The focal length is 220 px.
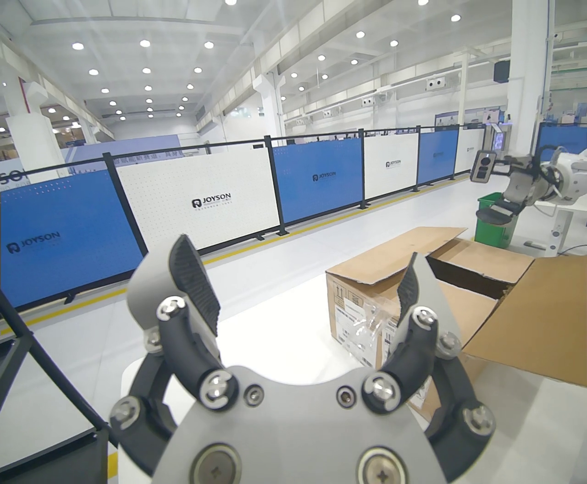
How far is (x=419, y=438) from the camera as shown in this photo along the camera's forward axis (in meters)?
0.051

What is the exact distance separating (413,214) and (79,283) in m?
3.701

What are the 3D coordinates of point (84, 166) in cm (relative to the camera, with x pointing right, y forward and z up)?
(-183.4, 175.3, 64.1)

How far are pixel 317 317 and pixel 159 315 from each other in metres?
0.488

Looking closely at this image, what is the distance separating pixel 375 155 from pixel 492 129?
3.295 meters

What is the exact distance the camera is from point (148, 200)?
6.384 feet

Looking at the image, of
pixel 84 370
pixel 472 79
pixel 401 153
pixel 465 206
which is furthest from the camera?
pixel 472 79

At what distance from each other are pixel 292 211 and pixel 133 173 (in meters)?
1.658

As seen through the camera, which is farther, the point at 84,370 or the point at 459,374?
the point at 84,370

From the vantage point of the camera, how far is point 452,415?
0.064 m

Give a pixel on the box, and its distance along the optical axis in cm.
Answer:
[380,293], 33.4 cm

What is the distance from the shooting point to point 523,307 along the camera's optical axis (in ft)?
0.824

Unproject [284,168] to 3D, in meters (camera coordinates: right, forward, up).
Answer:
(-0.168, 2.529, 0.846)

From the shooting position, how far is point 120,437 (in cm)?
5.8

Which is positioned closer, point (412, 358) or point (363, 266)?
point (412, 358)

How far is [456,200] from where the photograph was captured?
317.5 centimetres

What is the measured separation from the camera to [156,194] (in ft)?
6.438

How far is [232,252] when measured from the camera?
246.8cm

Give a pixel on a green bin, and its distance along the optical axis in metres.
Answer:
(491, 234), 1.803 metres
